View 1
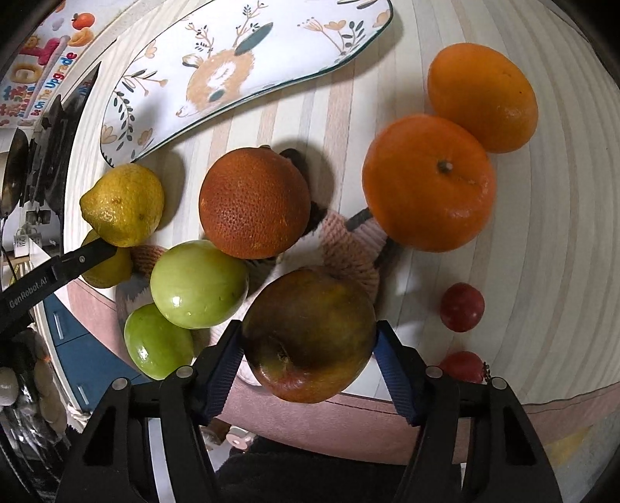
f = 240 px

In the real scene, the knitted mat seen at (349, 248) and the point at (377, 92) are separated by 89 mm, point to point.
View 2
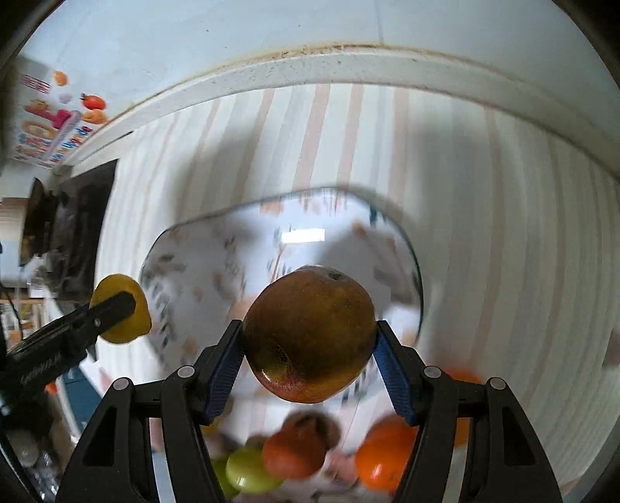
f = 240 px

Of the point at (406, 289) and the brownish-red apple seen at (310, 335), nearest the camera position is the brownish-red apple seen at (310, 335).
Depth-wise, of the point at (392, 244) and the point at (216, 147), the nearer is the point at (392, 244).
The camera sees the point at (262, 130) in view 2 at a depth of 207 mm.
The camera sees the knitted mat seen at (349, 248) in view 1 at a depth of 118 mm.
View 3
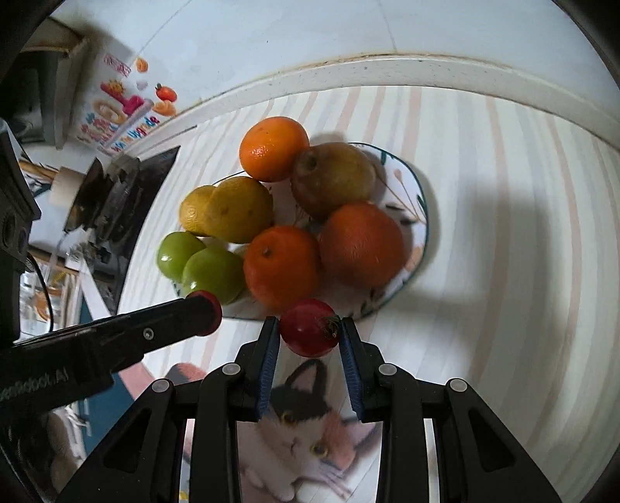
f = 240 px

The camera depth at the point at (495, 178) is 154 mm.
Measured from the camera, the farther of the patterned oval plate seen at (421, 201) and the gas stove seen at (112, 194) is the gas stove.
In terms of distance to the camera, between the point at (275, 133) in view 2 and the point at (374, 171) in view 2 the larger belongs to the point at (275, 133) in view 2.
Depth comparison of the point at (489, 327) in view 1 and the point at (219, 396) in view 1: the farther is the point at (489, 327) in view 1.
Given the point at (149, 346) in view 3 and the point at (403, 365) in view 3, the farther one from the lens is the point at (403, 365) in view 3.
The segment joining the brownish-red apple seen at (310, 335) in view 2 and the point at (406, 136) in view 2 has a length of 174 mm.
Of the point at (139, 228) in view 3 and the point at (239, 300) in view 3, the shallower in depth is the point at (239, 300) in view 3.
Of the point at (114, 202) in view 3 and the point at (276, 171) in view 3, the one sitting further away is the point at (114, 202) in view 3.
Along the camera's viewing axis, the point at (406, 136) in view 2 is 167 mm out.
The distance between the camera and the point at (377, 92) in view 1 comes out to 102 mm.
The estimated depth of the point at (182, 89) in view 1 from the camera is 127 mm.
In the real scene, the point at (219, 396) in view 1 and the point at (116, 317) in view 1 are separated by 211 mm, point to point.
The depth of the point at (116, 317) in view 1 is 191 mm.
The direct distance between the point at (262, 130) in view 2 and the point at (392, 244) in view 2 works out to 166 mm.
